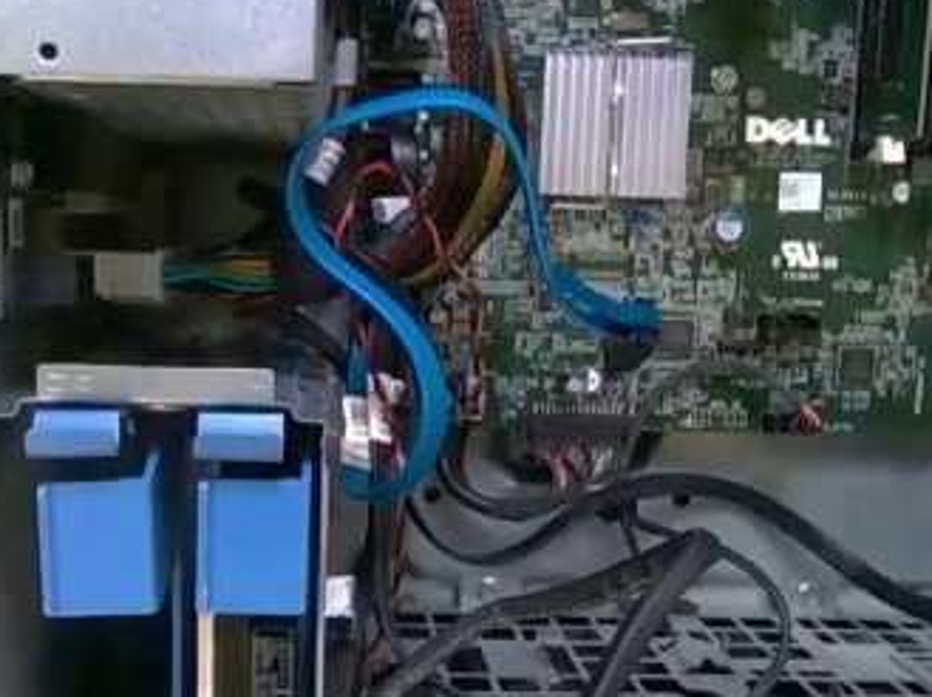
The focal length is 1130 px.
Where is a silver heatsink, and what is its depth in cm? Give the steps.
Pixel: (613, 120)
Edges: (616, 43), (616, 196)
Span in pixels = 196 - 43 = 153 px
True span ~ 4.5 cm
Depth = focal length * true span / span in pixels = 1130 * 4.5 / 153 = 33.2 cm
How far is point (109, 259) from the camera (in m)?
0.252
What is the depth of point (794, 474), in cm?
36.8
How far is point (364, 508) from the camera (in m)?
0.284
